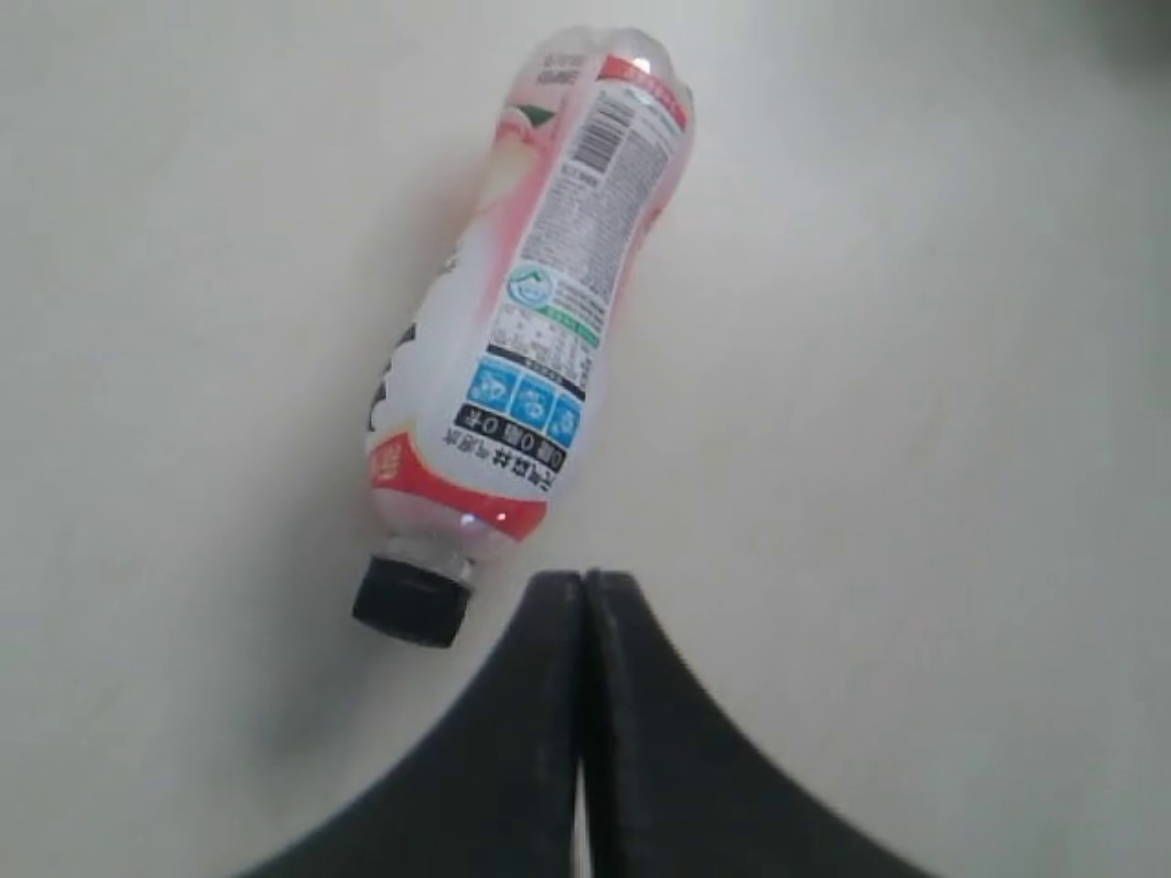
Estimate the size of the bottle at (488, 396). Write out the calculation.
Actual span ≈ 20.2 cm
Opposite edges: (382, 631), (651, 37)
Span in pixels = √((651 − 382)² + (631 − 37)²) = 652 px
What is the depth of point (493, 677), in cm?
8.8
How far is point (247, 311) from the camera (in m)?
0.291
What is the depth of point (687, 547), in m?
0.325
